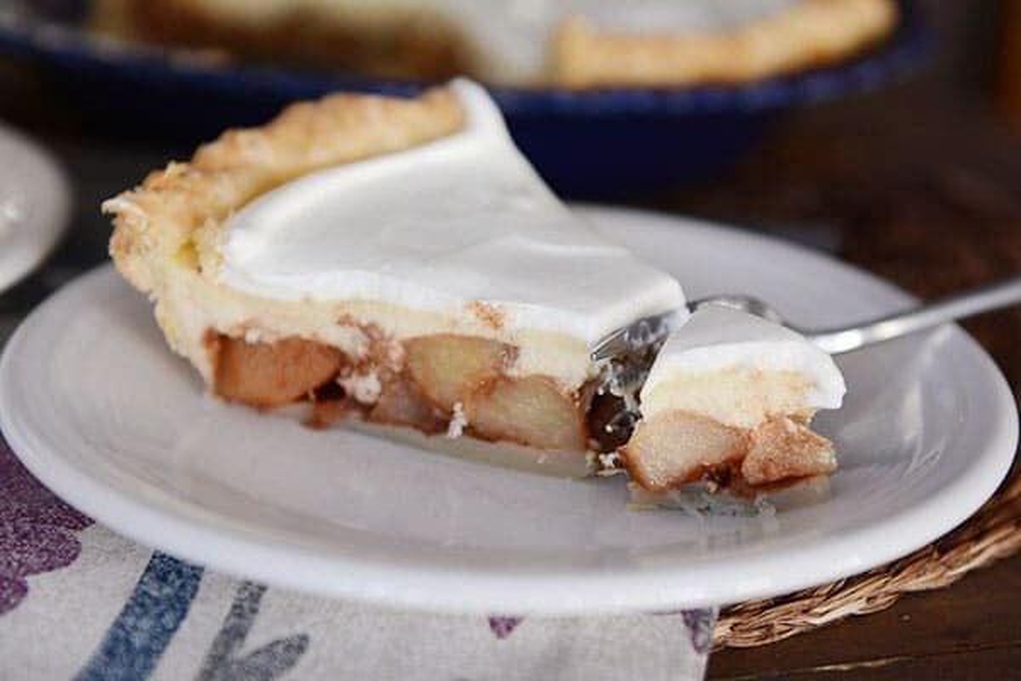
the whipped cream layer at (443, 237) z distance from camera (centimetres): 44.5
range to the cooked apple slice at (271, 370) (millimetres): 447
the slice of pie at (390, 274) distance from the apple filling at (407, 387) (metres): 0.022
